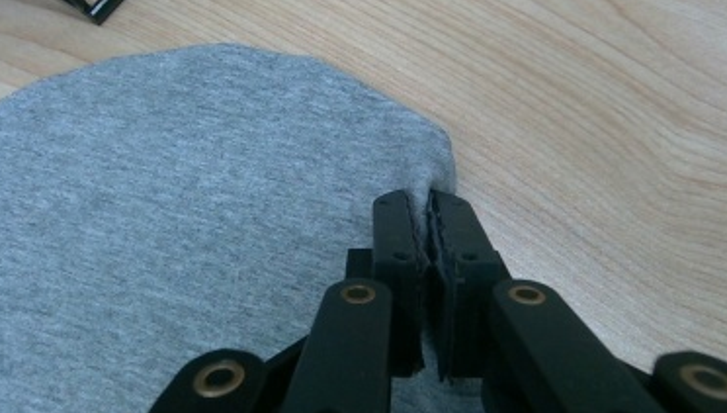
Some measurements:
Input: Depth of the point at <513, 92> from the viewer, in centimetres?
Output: 12.2 cm.
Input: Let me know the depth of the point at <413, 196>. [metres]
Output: 0.093 m.
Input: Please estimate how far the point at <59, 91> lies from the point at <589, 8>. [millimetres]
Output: 156 mm.
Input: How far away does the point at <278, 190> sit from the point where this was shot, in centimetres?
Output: 9.9 cm.
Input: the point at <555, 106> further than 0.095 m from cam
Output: Yes.
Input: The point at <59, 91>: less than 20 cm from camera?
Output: Yes.
